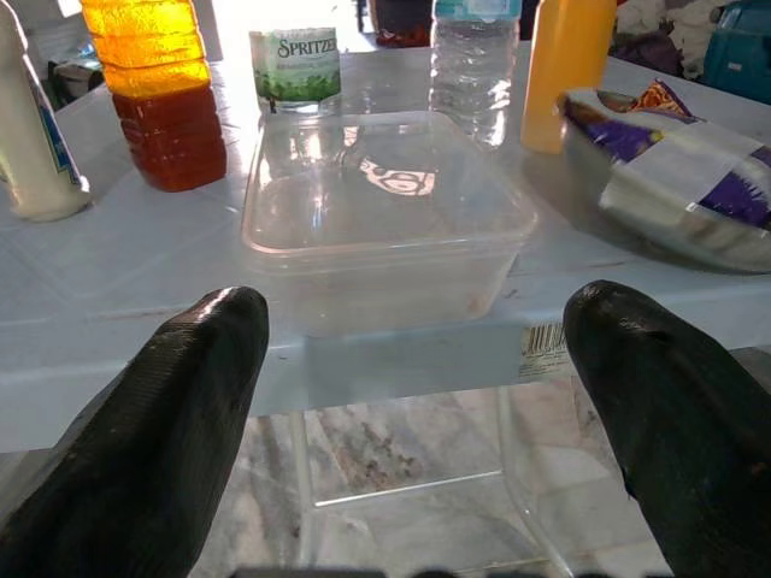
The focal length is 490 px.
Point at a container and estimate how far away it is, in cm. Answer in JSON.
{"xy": [148, 45], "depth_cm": 29.8}
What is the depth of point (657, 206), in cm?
23.5
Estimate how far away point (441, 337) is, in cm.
21.7
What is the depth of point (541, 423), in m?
1.07
